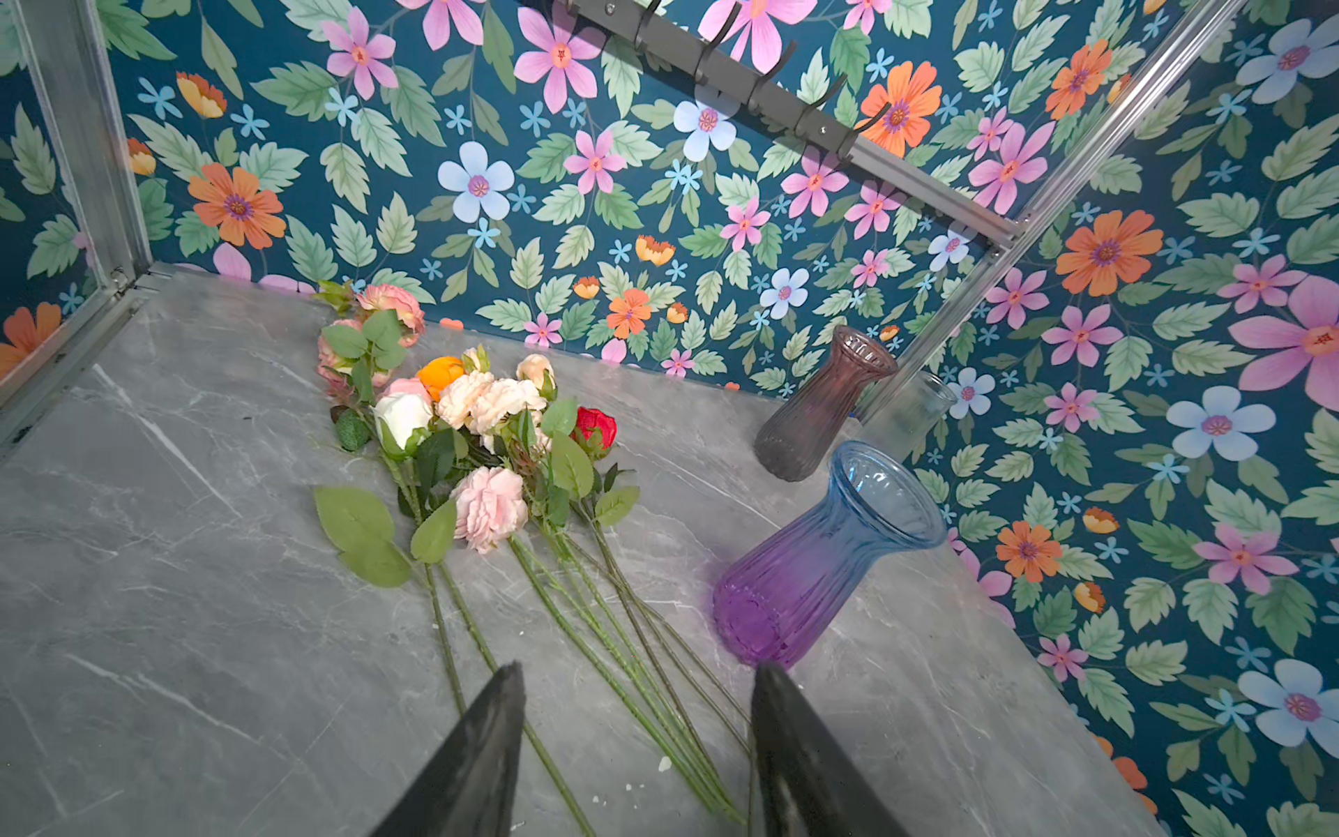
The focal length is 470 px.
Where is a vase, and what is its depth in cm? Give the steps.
Pixel: (783, 591)
Endpoints: (719, 634), (913, 476)
Size in the image = sqrt((913 - 719)^2 + (634 - 476)^2) = 250 px
True size: about 23.3 cm
Depth = focal length * true size / size in the image = 470 * 23.3 / 250 = 43.8 cm
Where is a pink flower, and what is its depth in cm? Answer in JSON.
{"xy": [565, 47], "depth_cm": 51.3}
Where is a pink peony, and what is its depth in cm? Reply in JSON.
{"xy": [490, 510], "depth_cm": 41.5}
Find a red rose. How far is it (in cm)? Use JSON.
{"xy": [593, 420], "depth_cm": 56.6}
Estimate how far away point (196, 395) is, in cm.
43.6
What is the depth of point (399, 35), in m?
0.475
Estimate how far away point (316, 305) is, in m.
0.581
